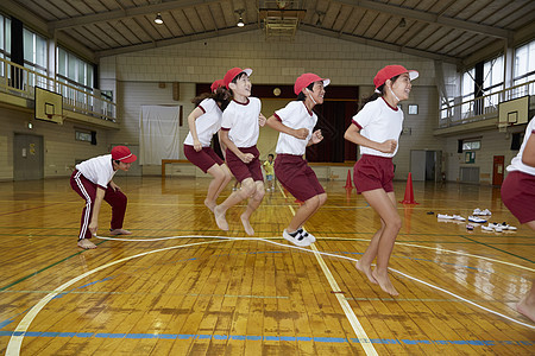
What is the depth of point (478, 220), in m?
6.369
